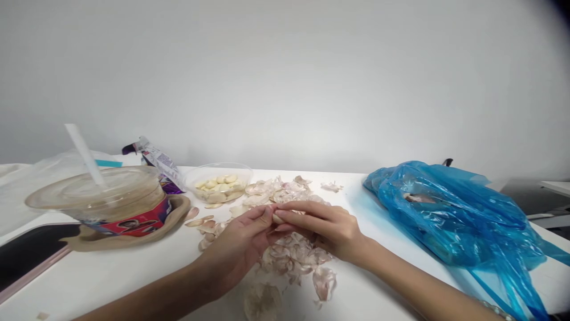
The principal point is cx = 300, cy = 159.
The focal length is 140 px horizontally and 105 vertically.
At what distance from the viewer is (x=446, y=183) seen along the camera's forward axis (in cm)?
30.6

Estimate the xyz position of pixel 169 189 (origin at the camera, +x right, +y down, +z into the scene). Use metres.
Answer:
(-0.289, 0.087, 0.310)

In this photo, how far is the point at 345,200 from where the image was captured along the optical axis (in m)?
0.365

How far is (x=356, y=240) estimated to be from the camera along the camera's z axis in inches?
5.81

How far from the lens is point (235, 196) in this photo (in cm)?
30.7

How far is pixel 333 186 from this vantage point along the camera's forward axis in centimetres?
40.8

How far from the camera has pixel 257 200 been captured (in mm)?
300

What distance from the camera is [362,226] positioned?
0.295m

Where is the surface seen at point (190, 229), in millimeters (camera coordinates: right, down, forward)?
(-186, 156, 238)

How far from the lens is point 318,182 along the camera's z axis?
0.427 m

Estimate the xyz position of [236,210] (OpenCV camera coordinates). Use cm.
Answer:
(-13.0, 13.7, 28.7)

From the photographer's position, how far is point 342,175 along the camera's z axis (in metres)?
0.497
